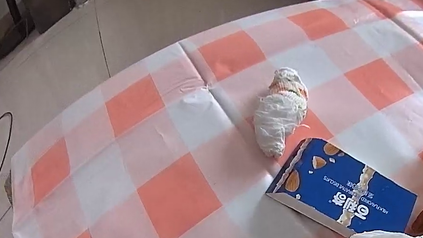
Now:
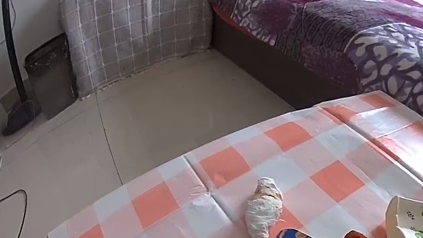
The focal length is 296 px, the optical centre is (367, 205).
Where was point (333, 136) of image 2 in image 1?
[375, 30]
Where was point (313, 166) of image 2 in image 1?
[348, 61]
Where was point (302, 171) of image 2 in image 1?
[334, 65]
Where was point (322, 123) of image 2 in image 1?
[362, 15]
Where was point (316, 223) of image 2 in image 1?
[350, 134]
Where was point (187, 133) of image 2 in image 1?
[192, 30]
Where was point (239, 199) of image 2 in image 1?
[248, 94]
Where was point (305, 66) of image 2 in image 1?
out of view
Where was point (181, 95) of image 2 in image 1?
out of view
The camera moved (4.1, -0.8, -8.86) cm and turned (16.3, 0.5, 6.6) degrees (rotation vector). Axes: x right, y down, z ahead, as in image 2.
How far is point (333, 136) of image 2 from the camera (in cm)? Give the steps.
Same point in image 1: (375, 30)
Lens distortion: too large to triangulate
Estimated depth: about 45.0 cm
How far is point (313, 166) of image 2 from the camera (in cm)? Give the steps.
Same point in image 1: (348, 61)
Lens distortion: too large to triangulate
Estimated depth: about 40.5 cm
